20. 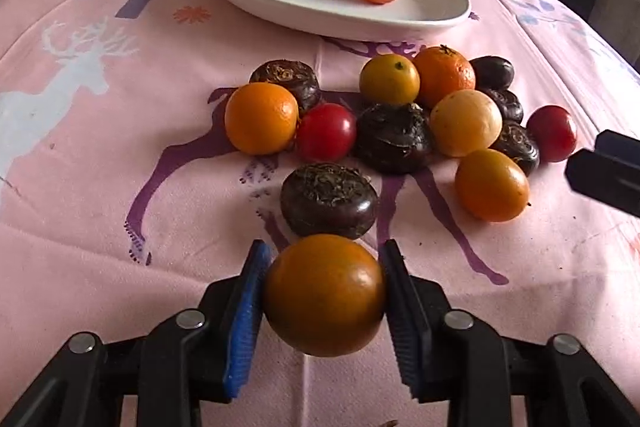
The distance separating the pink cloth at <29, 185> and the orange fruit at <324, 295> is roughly one hundred sixty-three millimetres.
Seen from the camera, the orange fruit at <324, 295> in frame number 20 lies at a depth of ninety-three millimetres.
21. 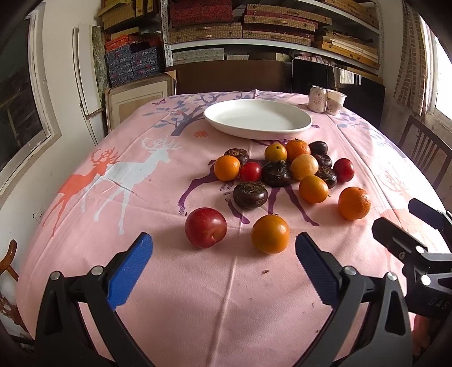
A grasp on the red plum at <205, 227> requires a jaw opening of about forty millimetres.
